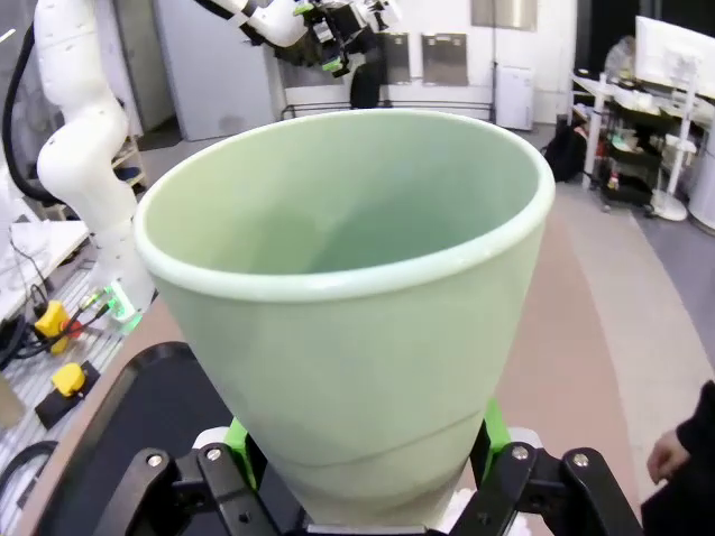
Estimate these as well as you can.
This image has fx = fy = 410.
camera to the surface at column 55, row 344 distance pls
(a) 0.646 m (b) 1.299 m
(a)

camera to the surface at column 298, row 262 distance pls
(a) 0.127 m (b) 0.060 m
(a)

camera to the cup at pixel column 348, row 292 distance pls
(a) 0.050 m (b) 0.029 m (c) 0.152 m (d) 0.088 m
(a)

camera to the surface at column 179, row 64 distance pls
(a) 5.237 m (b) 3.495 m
(b)

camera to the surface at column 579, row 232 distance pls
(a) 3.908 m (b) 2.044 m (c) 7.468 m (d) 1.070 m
(b)

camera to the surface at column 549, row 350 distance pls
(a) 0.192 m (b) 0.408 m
(b)

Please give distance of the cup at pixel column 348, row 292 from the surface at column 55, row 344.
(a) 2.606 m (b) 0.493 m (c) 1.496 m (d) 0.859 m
(d)

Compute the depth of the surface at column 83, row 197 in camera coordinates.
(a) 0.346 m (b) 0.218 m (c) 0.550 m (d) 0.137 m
(c)

